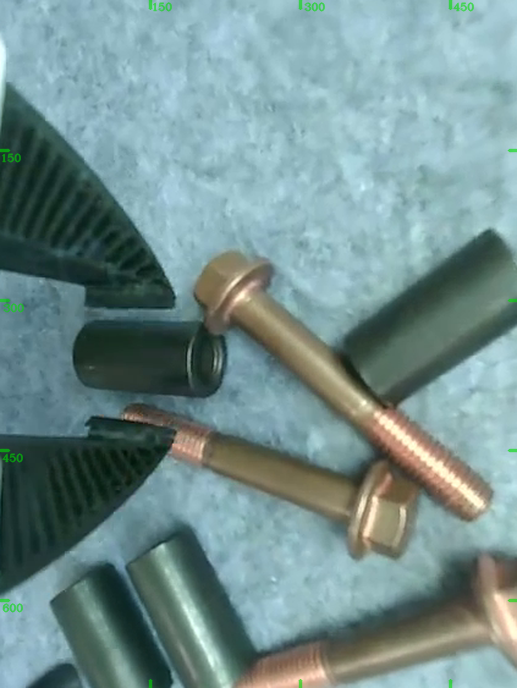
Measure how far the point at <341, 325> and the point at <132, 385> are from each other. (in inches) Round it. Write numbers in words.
Two inches.
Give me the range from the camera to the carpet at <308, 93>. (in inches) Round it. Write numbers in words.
Five inches.
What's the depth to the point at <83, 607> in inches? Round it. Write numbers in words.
Five inches.
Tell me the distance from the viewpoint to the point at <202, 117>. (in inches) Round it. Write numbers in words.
Five inches.
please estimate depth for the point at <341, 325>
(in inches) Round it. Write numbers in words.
Five inches.
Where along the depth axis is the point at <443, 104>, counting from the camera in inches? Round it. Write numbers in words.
Four inches.
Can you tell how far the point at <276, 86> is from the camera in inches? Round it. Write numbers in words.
Five inches.
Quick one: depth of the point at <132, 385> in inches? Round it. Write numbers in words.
Five inches.
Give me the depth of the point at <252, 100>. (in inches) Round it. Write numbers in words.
Five inches.
